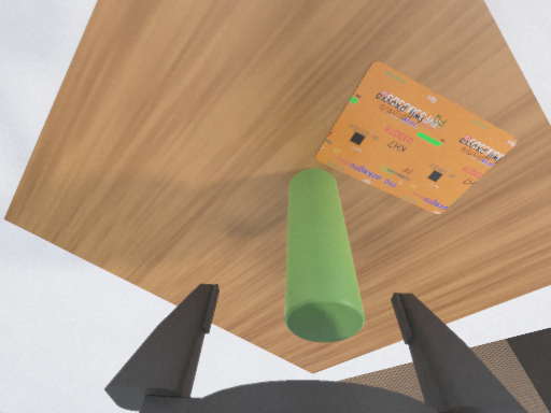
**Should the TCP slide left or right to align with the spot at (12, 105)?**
left

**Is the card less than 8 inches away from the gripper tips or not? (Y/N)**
Y

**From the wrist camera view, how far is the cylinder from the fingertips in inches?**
1.0

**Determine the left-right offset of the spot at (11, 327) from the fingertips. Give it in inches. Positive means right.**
-11.3

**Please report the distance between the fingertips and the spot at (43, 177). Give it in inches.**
6.7

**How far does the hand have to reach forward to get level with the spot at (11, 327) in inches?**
2.8

